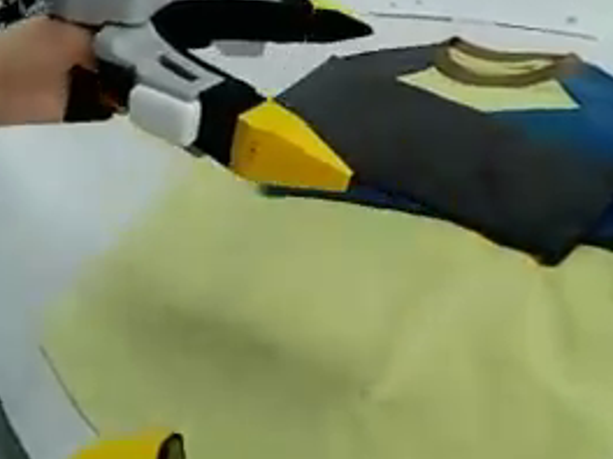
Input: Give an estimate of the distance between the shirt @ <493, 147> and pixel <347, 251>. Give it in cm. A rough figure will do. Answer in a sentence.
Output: Between the shirt @ <493, 147> and pixel <347, 251>, the distance is 12 centimetres.
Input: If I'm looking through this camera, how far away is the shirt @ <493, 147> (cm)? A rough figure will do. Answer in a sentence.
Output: Looking through the camera, the shirt @ <493, 147> is about 31 centimetres away.
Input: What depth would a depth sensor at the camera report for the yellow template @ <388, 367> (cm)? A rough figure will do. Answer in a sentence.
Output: The yellow template @ <388, 367> is at a depth of 23 centimetres.
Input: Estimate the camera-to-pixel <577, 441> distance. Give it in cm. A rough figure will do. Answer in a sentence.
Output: Pixel <577, 441> lies at roughly 17 centimetres from the camera.
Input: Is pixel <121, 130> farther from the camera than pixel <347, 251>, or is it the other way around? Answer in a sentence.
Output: In terms of distance to the camera, between pixel <121, 130> and pixel <347, 251> the larger belongs to pixel <121, 130>.
